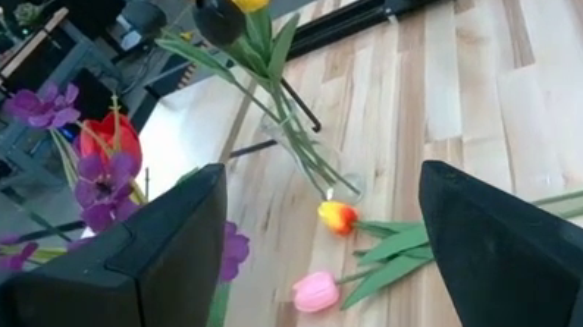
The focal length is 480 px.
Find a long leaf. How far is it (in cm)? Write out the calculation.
Location: (392, 272)
Edges: (342, 302), (414, 258)
Size in pixels = √((414 - 342)² + (302 - 258)²) = 84 px
Actual size ≈ 8.1 cm
Distance from the camera = focal length × actual size / size in pixels = 480 × 8.1 / 84 = 46.3 cm
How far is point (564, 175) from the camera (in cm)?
42.2
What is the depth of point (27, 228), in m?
3.141
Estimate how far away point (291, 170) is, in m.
0.657
